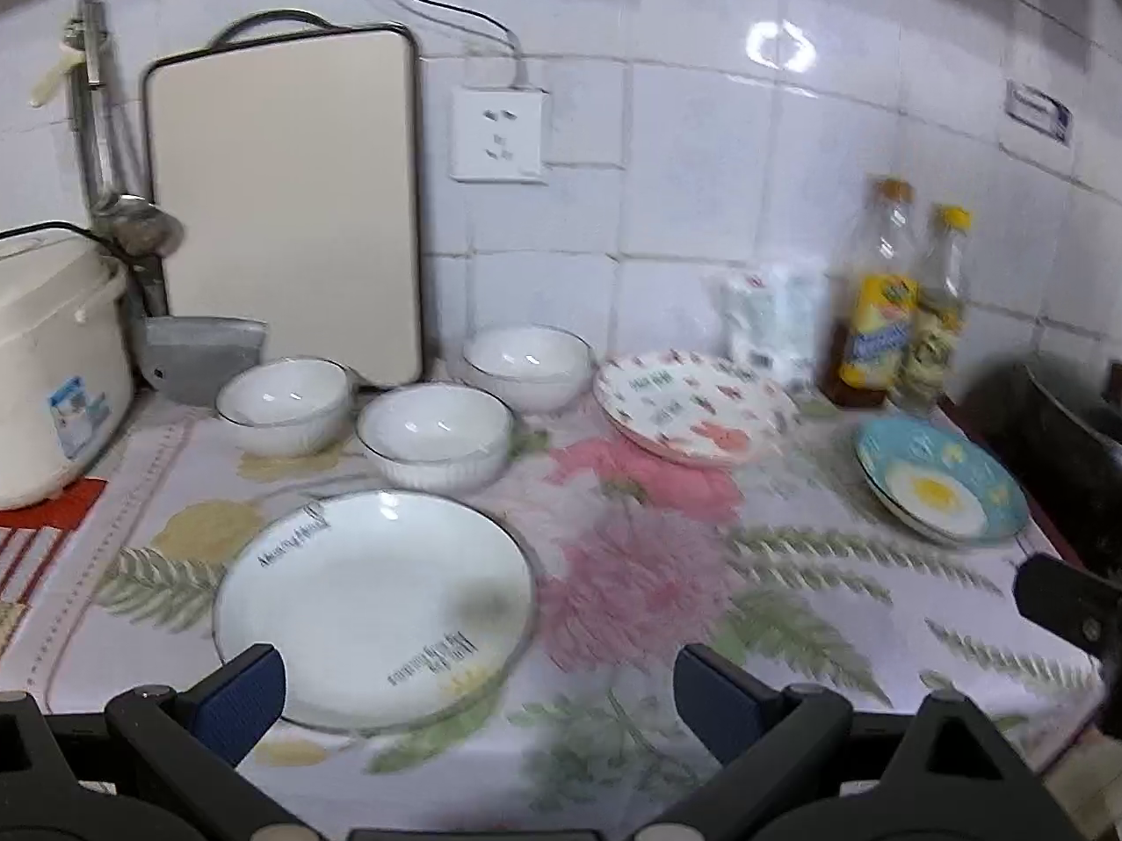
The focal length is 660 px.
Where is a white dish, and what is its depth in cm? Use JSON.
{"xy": [394, 605], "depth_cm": 44.6}
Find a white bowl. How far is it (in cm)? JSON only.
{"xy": [432, 438], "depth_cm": 57.5}
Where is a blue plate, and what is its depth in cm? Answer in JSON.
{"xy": [936, 477], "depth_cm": 54.5}
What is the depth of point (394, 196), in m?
0.58
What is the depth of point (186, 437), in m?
0.63
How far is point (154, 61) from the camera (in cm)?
49.5
